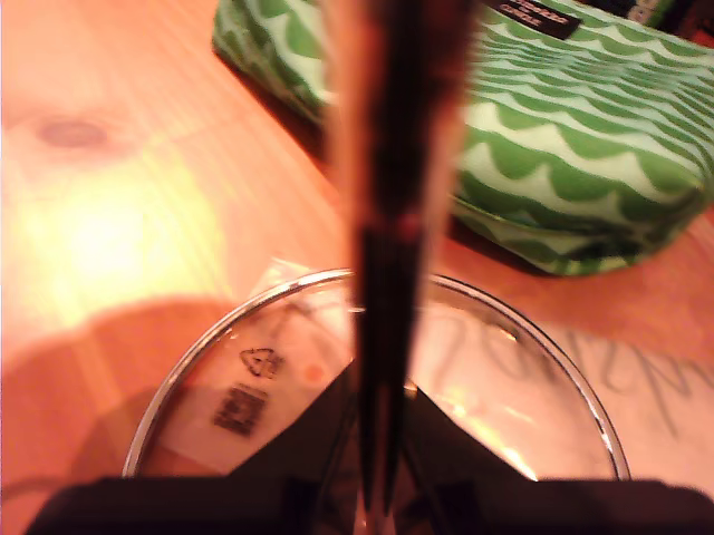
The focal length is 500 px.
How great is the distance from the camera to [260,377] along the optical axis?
0.529ft

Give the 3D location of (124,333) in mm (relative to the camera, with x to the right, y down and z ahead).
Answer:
(-79, 21, 166)

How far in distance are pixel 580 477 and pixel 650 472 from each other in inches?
1.10

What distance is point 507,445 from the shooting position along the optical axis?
0.149 metres

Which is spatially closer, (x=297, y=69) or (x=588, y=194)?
(x=588, y=194)

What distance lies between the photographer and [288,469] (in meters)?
0.079

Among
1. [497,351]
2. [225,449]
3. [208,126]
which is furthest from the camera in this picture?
[208,126]

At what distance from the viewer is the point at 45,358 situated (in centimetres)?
15.9

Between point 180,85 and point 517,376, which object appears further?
point 180,85

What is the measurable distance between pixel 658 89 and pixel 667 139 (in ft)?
0.152

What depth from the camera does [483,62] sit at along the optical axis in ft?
0.678

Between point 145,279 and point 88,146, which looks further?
point 88,146

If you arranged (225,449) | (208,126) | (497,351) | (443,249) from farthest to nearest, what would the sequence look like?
(208,126) → (443,249) → (497,351) → (225,449)

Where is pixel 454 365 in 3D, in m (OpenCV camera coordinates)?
(0.030, 0.031, 0.167)

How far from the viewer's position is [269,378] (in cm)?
16.1

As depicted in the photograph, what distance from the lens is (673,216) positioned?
0.526 feet

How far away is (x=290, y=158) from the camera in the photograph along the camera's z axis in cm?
21.2

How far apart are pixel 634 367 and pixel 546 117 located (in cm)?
9.0

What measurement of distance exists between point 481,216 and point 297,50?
0.089 m

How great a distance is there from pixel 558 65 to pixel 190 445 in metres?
0.195

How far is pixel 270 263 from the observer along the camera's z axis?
7.24 inches

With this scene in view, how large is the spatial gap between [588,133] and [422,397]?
10.1 cm

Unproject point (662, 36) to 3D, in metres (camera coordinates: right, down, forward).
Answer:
(0.139, -0.109, 0.236)
